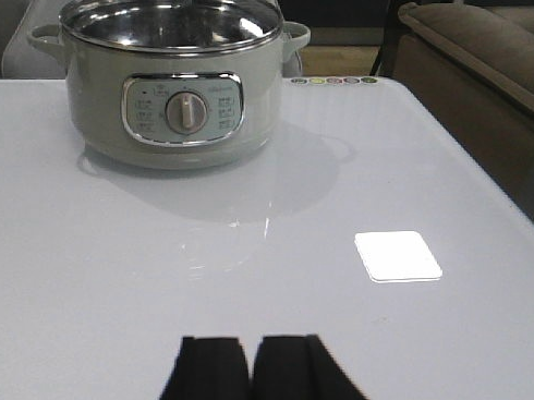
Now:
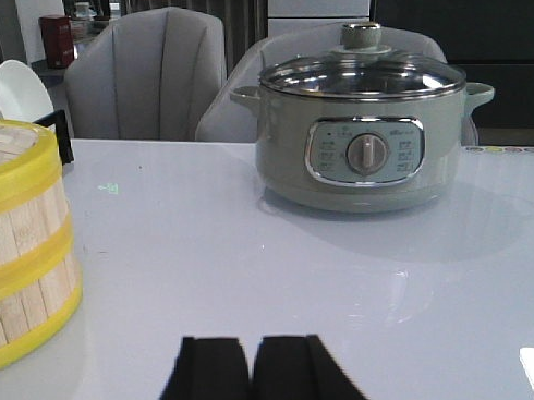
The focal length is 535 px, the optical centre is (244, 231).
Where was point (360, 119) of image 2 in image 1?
[176, 76]
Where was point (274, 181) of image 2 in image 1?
[92, 139]
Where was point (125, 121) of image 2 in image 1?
out of view
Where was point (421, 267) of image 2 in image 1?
[247, 229]
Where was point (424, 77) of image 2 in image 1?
[243, 21]
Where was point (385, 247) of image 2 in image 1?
[213, 209]
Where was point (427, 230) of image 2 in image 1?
[254, 183]
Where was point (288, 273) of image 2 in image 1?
[113, 251]
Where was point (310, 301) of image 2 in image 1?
[137, 284]
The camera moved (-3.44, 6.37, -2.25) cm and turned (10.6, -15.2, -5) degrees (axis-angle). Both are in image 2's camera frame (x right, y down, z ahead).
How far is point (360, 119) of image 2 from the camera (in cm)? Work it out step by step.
Same point in image 1: (176, 76)
Lens distortion: small
With the camera's turn undone = (176, 76) rotated by (-10.6, 15.2, 5) degrees = (328, 180)
Shift in y = 180 - 119 = 61 px
Pixels from centre = 180 - 231 = -51 px
Depth = (focal length * move down - pixels from centre * move ahead) / shift = (535 * 6.37 - (-51) * (-2.25)) / 61 = (3407.95 - 114.75) / 61 = 3293.2 / 61 = 54.0 cm
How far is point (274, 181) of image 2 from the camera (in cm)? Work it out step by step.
Same point in image 1: (92, 139)
Lens distortion: small
With the camera's turn undone = (92, 139) rotated by (-10.6, 15.2, 5) degrees = (243, 235)
Shift in y = 235 - 181 = 54 px
Pixels from centre = 235 - 231 = 4 px
Depth = (focal length * move down - pixels from centre * move ahead) / shift = (535 * 6.37 - 4 * (-2.25)) / 54 = (3407.95 - (-9)) / 54 = 3416.95 / 54 = 63.3 cm
